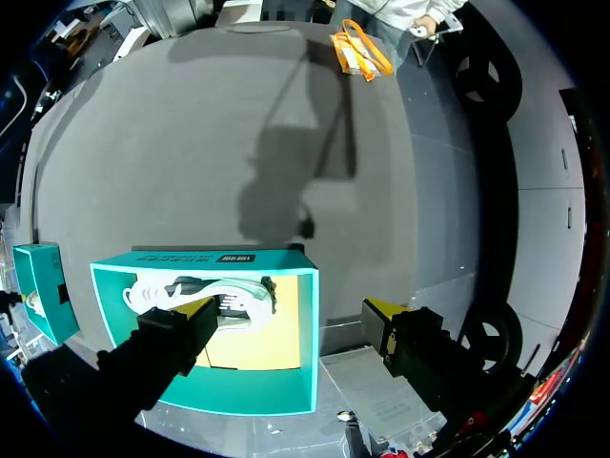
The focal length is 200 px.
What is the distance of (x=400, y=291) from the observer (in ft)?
1.371

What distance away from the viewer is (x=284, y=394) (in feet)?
0.989

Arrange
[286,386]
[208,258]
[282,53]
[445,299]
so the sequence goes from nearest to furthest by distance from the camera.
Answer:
[208,258]
[286,386]
[282,53]
[445,299]

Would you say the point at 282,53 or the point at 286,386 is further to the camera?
the point at 282,53

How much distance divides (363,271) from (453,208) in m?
1.502

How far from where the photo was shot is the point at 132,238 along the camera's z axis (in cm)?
33.3

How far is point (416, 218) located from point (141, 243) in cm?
61.6

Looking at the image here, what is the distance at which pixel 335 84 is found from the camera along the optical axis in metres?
0.369

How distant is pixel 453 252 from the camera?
52.76 inches

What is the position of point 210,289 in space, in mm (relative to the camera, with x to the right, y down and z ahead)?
(-131, 94, 275)

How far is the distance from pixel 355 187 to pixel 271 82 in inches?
11.48

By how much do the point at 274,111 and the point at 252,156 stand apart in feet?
0.355

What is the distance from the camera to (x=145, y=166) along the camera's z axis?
1.078 feet

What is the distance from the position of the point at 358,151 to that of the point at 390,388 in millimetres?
468

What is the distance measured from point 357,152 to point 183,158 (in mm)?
355

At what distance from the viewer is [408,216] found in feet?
1.339

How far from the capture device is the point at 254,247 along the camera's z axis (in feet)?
1.208

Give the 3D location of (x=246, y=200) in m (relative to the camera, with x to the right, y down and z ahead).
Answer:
(-0.093, -0.048, 0.362)

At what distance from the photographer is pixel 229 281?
0.288 metres

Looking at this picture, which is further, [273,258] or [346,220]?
[346,220]

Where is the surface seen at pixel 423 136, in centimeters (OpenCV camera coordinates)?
(99.4, -70.7, 123.9)

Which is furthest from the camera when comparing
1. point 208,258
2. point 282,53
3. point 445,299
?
point 445,299

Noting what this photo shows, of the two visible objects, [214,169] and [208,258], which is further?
[214,169]
